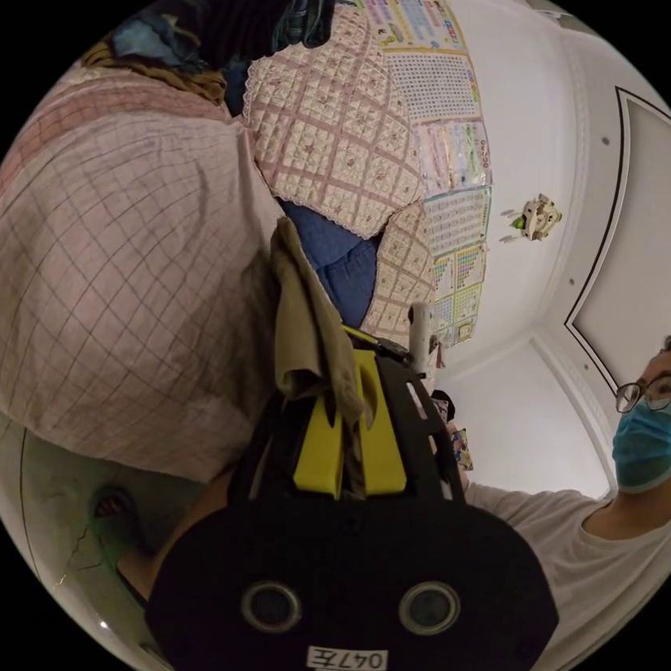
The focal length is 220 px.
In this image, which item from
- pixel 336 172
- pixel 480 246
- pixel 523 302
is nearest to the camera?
pixel 336 172

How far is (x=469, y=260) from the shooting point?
132.45 inches

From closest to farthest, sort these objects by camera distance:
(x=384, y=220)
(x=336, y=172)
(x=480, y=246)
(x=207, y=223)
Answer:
(x=207, y=223) → (x=336, y=172) → (x=384, y=220) → (x=480, y=246)

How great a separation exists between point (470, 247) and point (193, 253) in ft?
13.090

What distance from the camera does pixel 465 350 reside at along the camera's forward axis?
549.1 cm

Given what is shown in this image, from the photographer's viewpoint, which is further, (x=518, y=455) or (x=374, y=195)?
(x=518, y=455)

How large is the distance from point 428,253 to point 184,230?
248.8 centimetres

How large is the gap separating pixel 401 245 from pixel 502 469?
19.626 feet

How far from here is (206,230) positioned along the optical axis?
0.413 m

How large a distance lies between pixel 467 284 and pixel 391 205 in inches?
113.27

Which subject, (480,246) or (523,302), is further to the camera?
(523,302)

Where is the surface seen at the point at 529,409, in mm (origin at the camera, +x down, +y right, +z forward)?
(1986, 5371, 4491)

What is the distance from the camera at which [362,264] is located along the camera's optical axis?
2.001 m

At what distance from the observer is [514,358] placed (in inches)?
213.71

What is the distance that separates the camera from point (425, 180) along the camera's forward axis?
235.5 cm

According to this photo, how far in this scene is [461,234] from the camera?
2976mm

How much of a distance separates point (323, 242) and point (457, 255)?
275.6cm

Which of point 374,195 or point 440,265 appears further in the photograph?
point 440,265

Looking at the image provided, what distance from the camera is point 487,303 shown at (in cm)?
426.4

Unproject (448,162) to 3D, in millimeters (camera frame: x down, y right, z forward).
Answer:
(-2272, 1394, 2161)

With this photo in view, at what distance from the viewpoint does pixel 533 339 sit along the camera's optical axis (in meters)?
5.330

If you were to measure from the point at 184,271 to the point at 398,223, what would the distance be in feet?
6.752

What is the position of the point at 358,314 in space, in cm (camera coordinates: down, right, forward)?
(-21.2, 22.6, 222.9)
